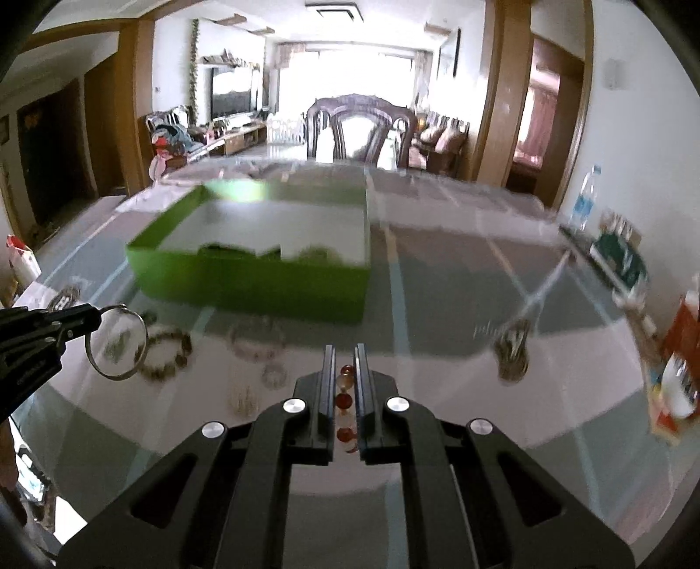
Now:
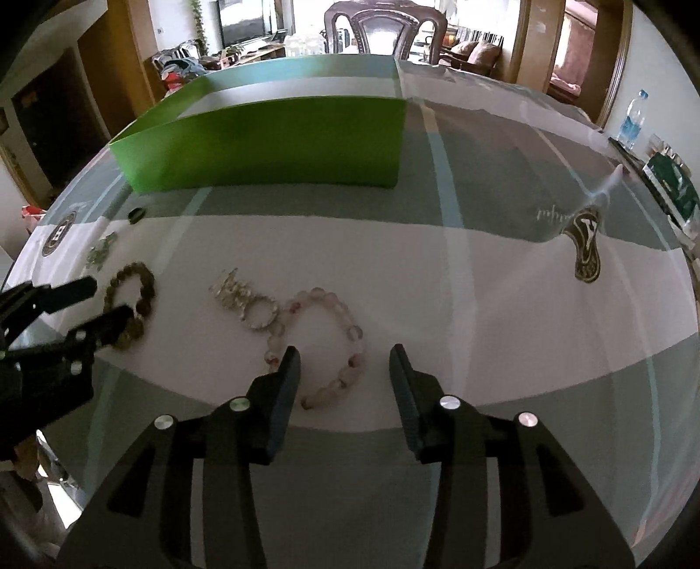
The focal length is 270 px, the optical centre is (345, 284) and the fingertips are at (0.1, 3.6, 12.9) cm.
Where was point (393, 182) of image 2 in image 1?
[358, 319]
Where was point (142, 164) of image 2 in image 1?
[154, 276]
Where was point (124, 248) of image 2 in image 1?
[139, 347]
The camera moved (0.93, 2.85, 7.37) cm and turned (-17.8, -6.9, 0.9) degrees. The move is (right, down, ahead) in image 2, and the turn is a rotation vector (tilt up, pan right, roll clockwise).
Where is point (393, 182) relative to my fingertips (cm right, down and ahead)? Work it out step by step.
Match in image 1: (358, 319)
Lens distortion: too large to triangulate
Depth ≈ 19.3 cm
Right of the camera ≈ 3.6 cm
Down from the camera ≈ -7.8 cm
From the fingertips = (right, down, depth) - fingertips = (3.6, -7.8, 19.3) - (0.1, 3.6, 12.9) = (3.5, -11.4, 6.4) cm
Between the fingers? no
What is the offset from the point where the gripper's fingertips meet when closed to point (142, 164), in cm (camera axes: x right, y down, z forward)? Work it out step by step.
Match in image 1: (154, 276)
Lens distortion: too large to triangulate
Depth ≈ 18.3 cm
Right of the camera ≈ -19.4 cm
Down from the camera ≈ -11.5 cm
From the fingertips = (right, down, depth) - fingertips = (-19.4, -11.5, 18.3) - (0.1, 3.6, 12.9) = (-19.5, -15.1, 5.4) cm
Between the fingers? no
